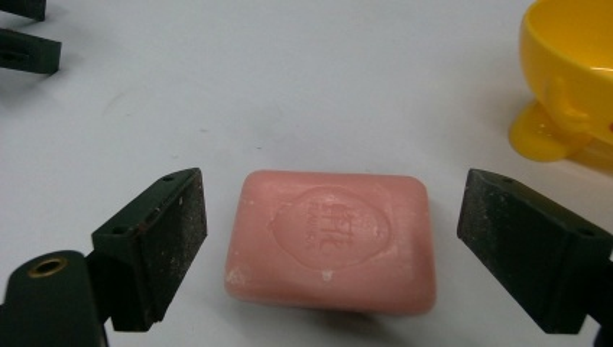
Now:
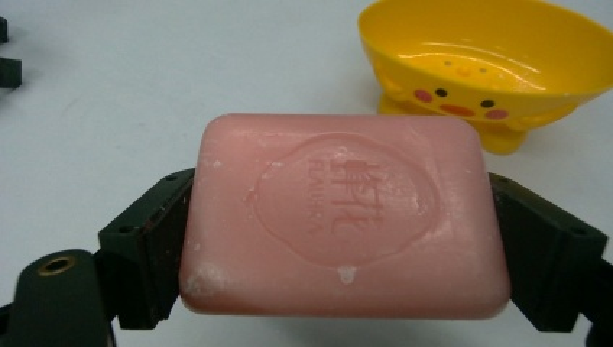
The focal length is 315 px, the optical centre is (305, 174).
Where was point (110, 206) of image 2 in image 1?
hidden
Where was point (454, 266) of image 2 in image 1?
moved
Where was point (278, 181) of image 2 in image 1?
moved
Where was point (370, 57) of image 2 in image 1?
[550, 69]
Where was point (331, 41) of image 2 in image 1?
[434, 45]
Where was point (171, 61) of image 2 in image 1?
[237, 55]
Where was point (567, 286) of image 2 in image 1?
on the gripper
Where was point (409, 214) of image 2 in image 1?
moved
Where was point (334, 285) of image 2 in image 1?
moved
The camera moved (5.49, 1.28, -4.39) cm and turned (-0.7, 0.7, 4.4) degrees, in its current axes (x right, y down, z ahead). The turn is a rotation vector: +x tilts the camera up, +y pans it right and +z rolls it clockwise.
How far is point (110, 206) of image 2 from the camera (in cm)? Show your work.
Same point in image 1: hidden, so can't triangulate
Depth ≈ 19.5 cm
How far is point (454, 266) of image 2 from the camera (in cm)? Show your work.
Same point in image 1: it moved, so can't triangulate
Depth ≈ 6.8 cm
